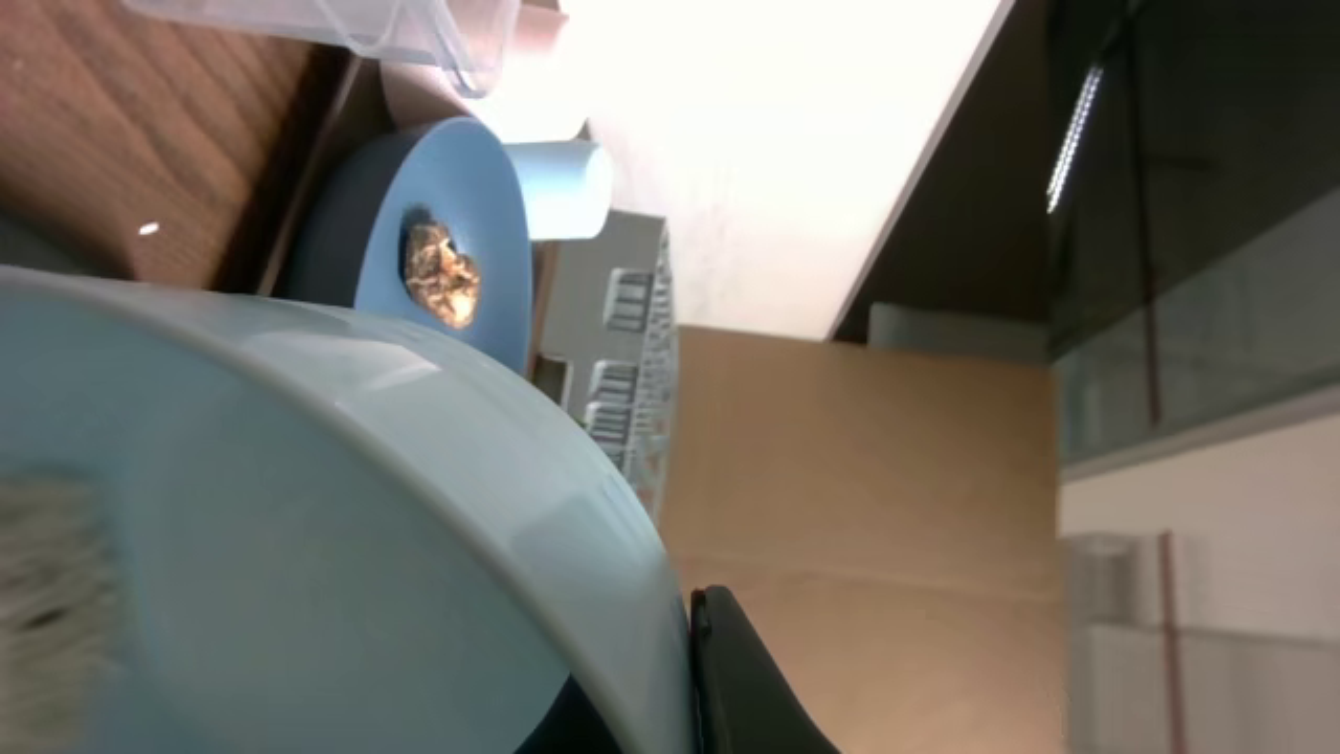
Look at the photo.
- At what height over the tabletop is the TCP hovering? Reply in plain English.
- The tips are 6.9 in up.
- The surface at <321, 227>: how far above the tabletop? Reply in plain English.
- It's 1.1 in up.
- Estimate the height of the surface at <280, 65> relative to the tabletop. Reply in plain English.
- Its height is 0.0 in.
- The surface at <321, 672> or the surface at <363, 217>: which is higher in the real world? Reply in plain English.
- It's the surface at <321, 672>.
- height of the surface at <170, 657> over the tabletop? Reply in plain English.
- It's 3.4 in up.
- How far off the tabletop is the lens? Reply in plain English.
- The camera is at 7.1 in.
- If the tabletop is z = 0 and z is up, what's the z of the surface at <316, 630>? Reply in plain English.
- It's 4.4 in up.
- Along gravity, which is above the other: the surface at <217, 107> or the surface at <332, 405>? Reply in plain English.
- It's the surface at <332, 405>.
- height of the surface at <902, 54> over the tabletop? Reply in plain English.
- It's 11.4 in up.
